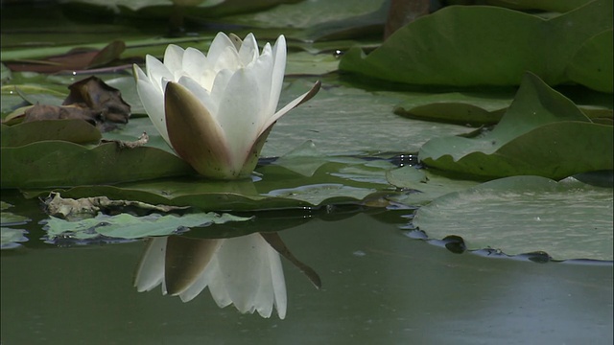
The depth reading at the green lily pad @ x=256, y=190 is 93.2 cm.
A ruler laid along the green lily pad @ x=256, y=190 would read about 22.5 cm.
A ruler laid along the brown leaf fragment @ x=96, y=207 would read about 8.8 cm.
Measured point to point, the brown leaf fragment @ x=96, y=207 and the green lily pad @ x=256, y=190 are 10.1 cm apart.
